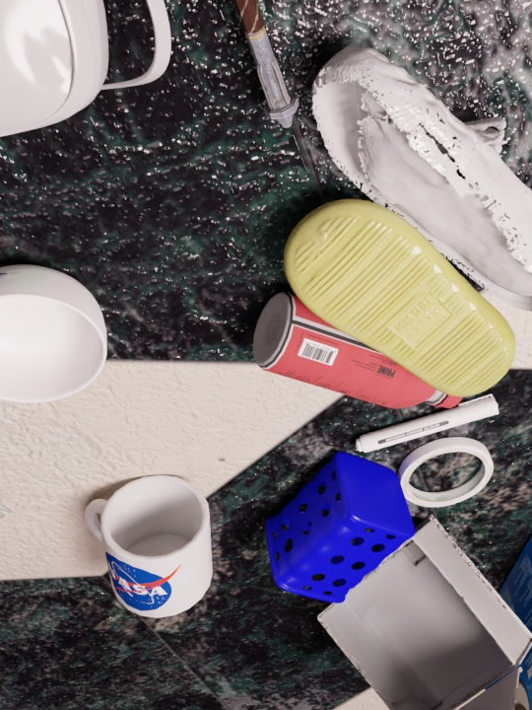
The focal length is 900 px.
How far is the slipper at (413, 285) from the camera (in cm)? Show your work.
Opposite edges: (298, 222), (507, 372)
Real size parallel to the image plane ≈ 18.7 cm
Size in pixels = sqrt((507 - 298)^2 + (372 - 222)^2) = 257 px
Depth = focal length * real size / size in pixels = 900 * 18.7 / 257 = 65.5 cm
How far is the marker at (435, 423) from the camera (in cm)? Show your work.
Opposite edges: (354, 445), (497, 403)
Real size parallel to the image plane ≈ 13.5 cm
Size in pixels = sqrt((497 - 354)^2 + (445 - 403)^2) = 149 px
Depth = focal length * real size / size in pixels = 900 * 13.5 / 149 = 81.5 cm
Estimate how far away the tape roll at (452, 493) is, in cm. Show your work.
Opposite edges: (397, 472), (493, 472)
Real size parallel to the image plane ≈ 9.3 cm
Size in pixels = 493 - 397 = 96 px
Depth = focal length * real size / size in pixels = 900 * 9.3 / 96 = 87.2 cm
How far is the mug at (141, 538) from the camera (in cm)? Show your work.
Opposite edges: (150, 475), (150, 617)
Real size parallel to the image plane ≈ 12.7 cm
Size in pixels = 617 - 475 = 142 px
Depth = focal length * real size / size in pixels = 900 * 12.7 / 142 = 80.5 cm
